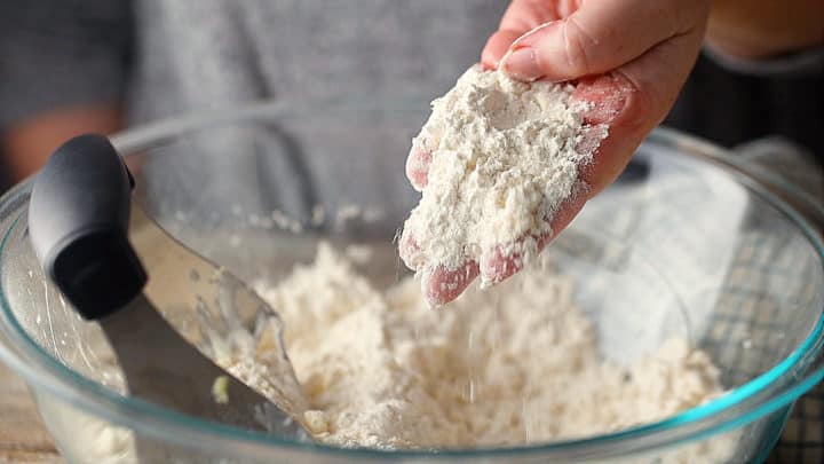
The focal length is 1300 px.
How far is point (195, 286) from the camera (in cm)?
56.3
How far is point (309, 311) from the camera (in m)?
0.62
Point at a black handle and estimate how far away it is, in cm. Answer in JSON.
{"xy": [86, 226], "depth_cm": 45.1}
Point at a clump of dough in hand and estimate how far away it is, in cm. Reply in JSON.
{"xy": [490, 175], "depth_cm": 47.7}
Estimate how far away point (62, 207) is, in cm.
46.4
